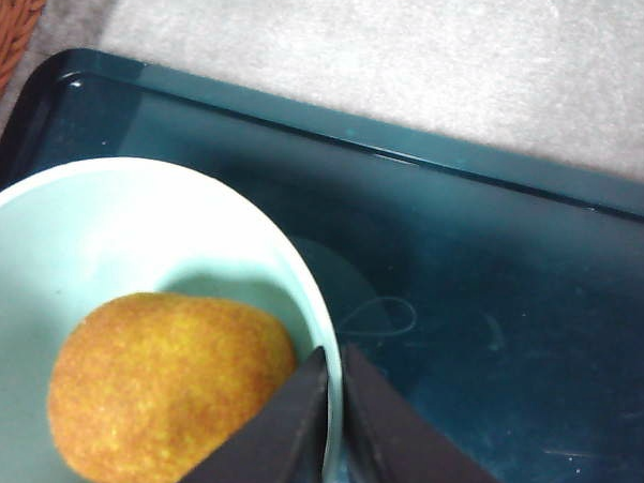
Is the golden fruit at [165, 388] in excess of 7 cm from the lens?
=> yes
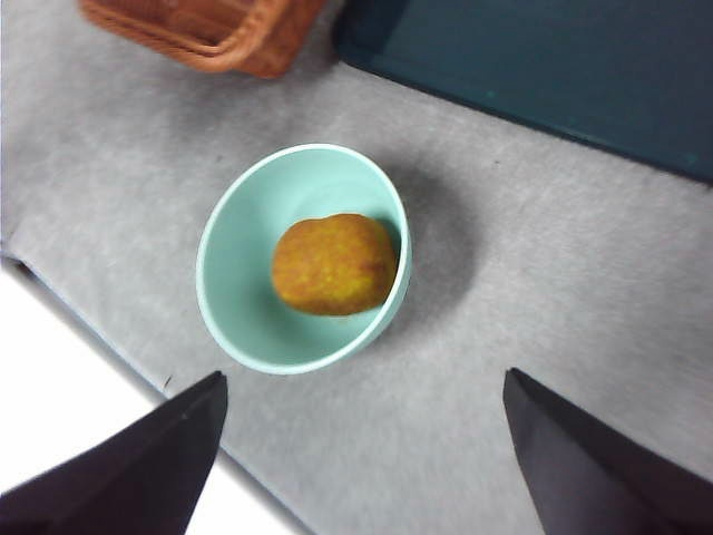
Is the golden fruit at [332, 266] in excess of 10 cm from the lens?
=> yes
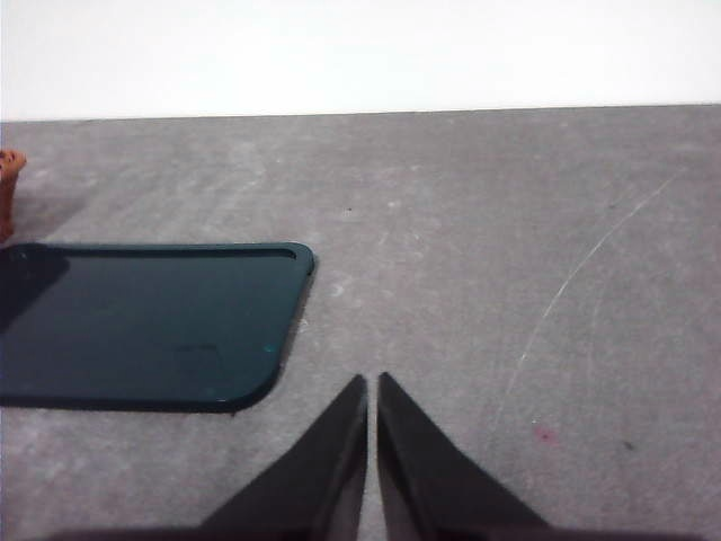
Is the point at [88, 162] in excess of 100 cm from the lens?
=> no
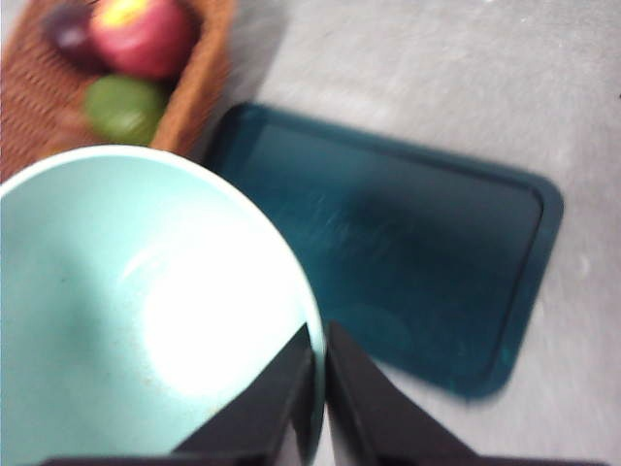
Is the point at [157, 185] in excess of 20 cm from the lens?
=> no
